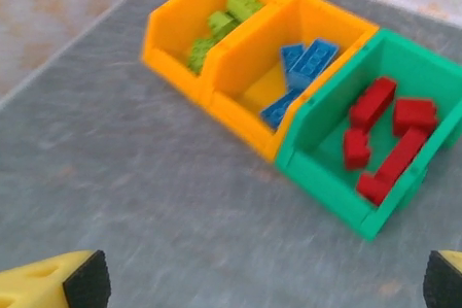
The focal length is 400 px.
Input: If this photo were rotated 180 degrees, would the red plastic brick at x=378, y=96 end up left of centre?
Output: yes
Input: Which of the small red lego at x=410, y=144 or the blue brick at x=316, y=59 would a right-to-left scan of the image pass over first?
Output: the small red lego
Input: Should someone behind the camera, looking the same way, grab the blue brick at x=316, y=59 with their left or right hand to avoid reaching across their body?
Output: right
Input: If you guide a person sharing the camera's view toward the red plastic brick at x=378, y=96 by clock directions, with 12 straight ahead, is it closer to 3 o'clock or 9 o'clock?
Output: 3 o'clock
